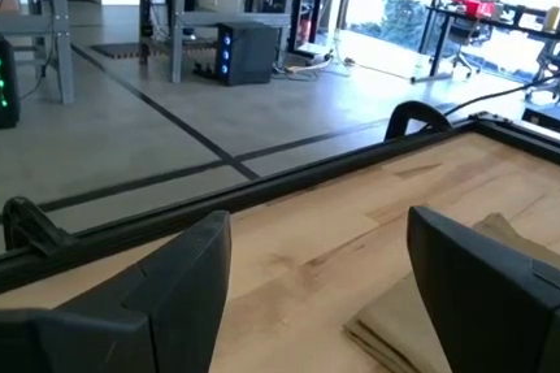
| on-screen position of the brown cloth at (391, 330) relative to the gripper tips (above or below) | below |
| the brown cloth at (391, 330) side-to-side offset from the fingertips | 6.9 centimetres right |
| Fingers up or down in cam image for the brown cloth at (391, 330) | down |
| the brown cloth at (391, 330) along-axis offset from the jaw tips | 13.9 centimetres |
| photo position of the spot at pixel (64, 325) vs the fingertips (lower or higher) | lower |
